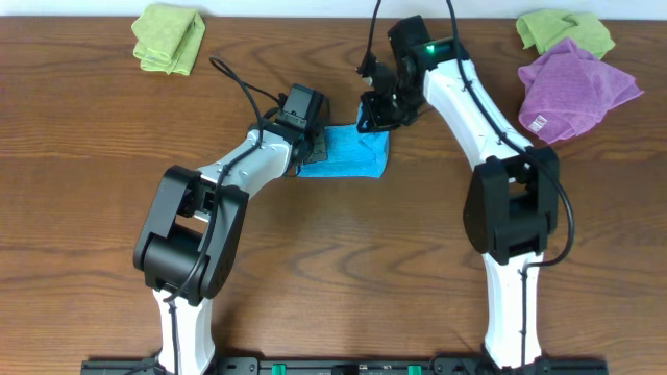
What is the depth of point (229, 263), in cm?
54.3
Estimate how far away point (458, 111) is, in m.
0.598
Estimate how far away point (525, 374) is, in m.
0.671
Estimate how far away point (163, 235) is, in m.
0.504
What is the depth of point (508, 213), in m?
0.541
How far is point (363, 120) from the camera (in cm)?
87.7
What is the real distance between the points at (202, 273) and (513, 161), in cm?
36.4
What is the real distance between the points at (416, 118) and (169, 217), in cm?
49.2
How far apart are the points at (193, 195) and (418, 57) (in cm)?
35.1
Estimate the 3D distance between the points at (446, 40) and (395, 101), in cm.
13.8
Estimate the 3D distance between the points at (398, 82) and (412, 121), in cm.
9.2
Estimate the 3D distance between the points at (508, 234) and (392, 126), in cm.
32.2
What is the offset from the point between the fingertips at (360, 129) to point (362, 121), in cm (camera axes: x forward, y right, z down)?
-2.0, 0.3, -1.3
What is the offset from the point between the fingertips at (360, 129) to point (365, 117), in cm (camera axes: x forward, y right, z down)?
-3.1, 0.8, -1.9
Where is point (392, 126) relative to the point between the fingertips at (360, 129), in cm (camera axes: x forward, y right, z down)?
-8.5, 5.1, 0.5
